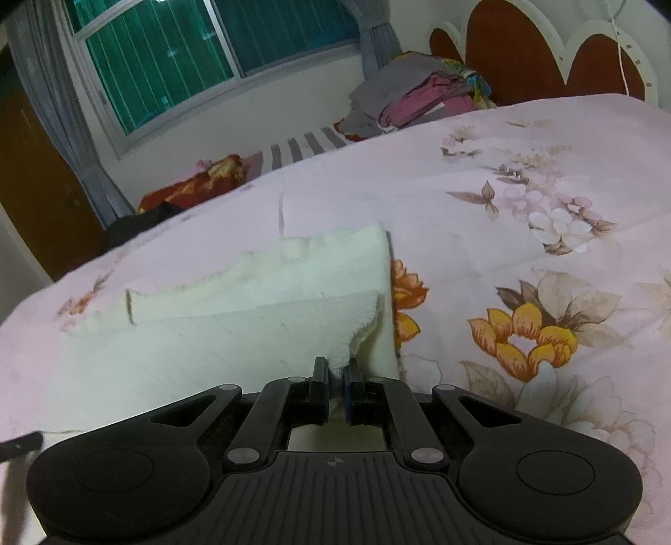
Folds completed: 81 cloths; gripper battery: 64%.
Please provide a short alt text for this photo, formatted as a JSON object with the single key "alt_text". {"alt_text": "A black gripper holding a pale folded cloth in a room with a curtained window."}
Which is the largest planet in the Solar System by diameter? Jupiter
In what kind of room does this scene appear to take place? A bedroom
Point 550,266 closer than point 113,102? yes
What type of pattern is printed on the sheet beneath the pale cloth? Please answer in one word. Floral
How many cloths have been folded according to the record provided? 81 cloths
